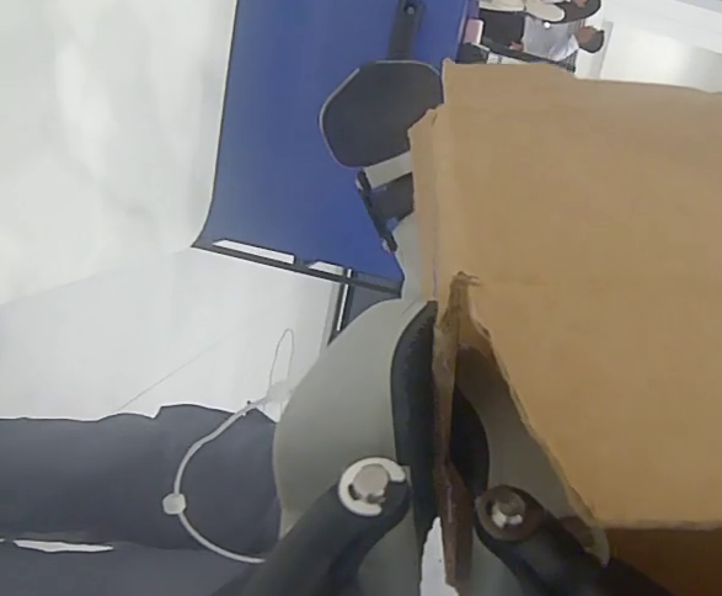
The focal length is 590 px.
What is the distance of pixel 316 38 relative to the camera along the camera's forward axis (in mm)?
584

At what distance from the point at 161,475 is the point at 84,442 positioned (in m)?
0.138

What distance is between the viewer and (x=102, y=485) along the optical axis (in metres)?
0.859

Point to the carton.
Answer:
[695,304]

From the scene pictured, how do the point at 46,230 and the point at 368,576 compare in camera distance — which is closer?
the point at 368,576

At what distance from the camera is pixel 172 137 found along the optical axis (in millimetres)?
490

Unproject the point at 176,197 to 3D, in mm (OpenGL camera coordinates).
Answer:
(-150, 81, -519)

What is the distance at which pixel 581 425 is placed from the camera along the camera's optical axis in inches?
2.90

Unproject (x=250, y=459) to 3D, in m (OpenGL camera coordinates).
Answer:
(-0.158, -0.231, -0.852)

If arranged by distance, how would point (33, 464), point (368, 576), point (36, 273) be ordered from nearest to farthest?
point (368, 576)
point (36, 273)
point (33, 464)

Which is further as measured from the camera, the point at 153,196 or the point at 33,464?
the point at 33,464

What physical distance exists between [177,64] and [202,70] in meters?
0.046

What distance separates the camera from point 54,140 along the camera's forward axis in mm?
356

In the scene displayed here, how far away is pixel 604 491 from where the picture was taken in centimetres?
6.8

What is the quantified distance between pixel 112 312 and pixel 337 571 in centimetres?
179.2

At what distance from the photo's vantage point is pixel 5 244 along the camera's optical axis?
1.097 ft

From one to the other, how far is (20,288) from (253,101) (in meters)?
0.306

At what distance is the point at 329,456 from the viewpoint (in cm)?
10.5
